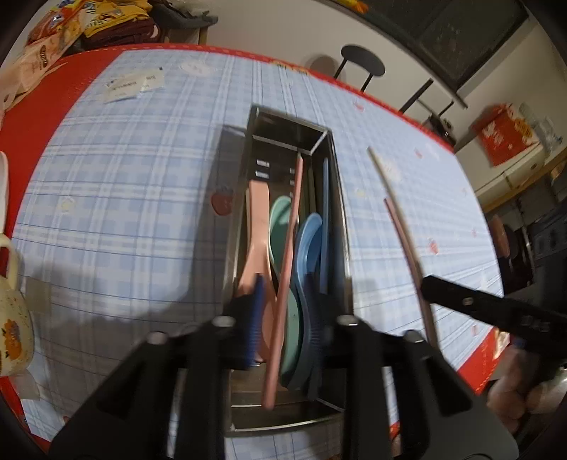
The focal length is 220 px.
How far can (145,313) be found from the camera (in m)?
0.129

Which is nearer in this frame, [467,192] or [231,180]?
[231,180]

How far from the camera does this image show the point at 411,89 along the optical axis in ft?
3.554

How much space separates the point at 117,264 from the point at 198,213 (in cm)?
8.3

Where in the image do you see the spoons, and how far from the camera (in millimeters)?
[279,226], 173 millimeters

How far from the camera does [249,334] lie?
2.92 inches

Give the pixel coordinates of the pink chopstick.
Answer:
[283, 276]

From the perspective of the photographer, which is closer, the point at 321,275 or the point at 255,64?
the point at 321,275

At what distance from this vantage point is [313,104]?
0.321 metres

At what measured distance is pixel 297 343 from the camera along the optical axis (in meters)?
0.143

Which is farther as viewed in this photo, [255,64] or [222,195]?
[255,64]

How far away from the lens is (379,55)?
881 millimetres

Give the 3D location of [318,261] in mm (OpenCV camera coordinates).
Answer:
(29, 28, 177)

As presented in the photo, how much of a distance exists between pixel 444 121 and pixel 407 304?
60.28 inches

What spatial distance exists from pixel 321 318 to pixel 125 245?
155 mm

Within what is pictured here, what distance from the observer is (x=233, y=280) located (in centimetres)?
12.7

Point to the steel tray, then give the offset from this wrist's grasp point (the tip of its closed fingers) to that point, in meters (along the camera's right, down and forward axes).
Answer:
[335, 166], offset (0.051, -0.095, 0.075)

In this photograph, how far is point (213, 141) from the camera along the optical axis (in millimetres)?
214

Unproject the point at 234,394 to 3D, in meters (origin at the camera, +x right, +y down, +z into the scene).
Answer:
(-0.038, 0.127, 0.127)

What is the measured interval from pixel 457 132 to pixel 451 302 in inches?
87.57
